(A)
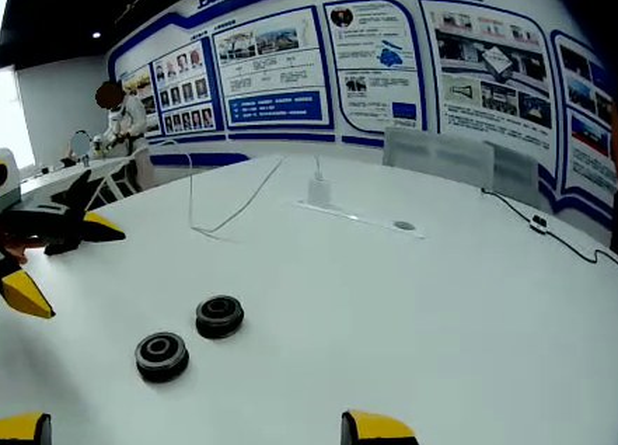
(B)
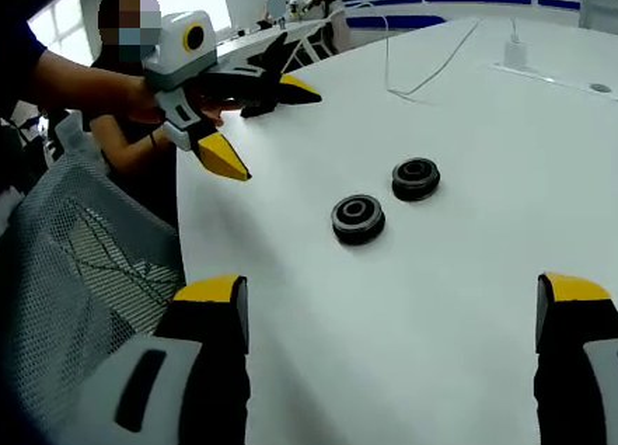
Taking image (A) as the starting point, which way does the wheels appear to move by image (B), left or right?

right

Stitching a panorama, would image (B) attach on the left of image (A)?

yes

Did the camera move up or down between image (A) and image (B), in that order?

down

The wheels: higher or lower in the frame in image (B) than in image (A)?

higher

